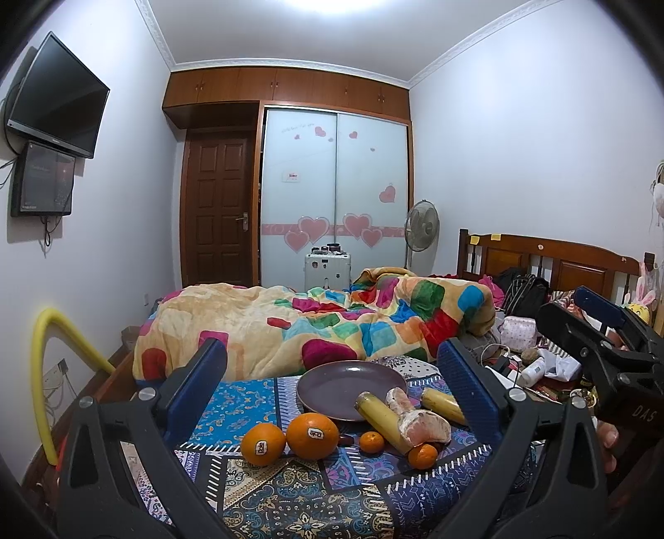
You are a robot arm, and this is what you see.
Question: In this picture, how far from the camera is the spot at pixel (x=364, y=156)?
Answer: 2.296 m

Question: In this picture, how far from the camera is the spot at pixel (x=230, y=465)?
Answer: 0.233 m

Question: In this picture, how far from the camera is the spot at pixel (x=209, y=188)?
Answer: 2.520 m

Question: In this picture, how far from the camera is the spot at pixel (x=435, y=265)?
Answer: 2.163 m

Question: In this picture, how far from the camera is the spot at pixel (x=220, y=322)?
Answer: 0.751 m

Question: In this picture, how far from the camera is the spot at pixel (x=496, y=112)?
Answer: 1.260 m

